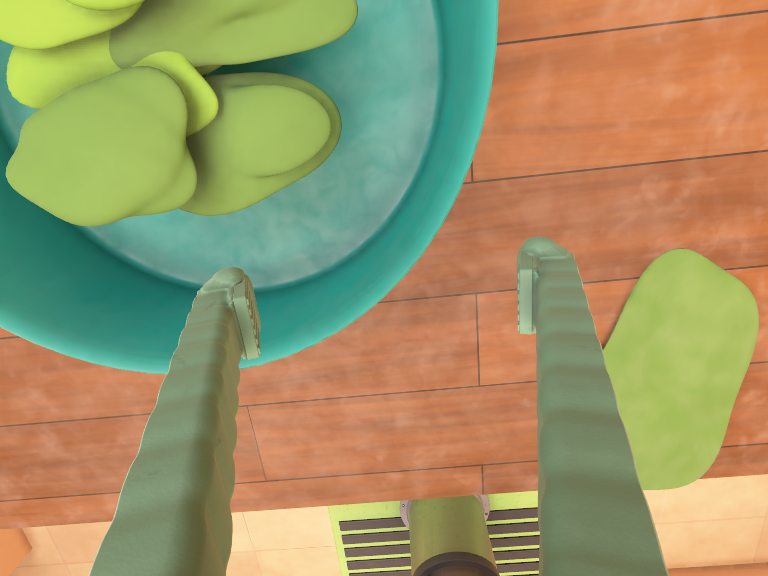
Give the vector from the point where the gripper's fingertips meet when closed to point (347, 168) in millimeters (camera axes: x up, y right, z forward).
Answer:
(137, -43, 253)

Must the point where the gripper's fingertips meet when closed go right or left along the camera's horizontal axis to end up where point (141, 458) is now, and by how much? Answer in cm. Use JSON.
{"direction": "left", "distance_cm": 5.7}

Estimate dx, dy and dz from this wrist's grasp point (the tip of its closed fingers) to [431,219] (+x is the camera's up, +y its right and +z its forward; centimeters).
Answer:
(5.4, 3.7, 10.3)

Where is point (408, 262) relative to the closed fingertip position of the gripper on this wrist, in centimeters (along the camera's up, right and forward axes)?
(2.0, 1.9, 11.0)

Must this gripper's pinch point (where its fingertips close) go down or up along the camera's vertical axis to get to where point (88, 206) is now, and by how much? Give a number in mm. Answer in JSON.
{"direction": "up", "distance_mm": 68}

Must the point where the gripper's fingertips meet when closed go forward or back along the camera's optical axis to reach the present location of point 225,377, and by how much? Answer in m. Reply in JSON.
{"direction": "back", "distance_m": 0.088}

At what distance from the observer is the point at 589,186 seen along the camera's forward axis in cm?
49.5

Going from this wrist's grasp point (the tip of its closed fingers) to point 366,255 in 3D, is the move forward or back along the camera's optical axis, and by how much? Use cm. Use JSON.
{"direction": "forward", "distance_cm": 23.8}

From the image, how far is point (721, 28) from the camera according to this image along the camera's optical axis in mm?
438

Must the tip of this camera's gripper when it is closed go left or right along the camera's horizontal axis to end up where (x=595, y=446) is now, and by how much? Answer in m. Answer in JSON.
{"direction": "right", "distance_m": 0.043}

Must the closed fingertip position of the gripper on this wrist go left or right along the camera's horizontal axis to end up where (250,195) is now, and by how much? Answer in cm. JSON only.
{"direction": "left", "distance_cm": 12.9}

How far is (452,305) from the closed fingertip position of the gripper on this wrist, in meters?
0.329

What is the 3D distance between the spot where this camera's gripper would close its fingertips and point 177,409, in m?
0.136

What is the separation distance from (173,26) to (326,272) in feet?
0.925

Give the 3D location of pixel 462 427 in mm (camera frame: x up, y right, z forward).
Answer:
(-204, 115, 615)

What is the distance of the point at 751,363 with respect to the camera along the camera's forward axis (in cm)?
57.3

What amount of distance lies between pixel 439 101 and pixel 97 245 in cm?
43.6

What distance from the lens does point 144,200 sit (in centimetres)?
36.1

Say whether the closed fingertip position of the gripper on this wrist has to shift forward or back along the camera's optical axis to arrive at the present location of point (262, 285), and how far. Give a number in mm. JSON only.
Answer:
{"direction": "forward", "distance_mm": 300}
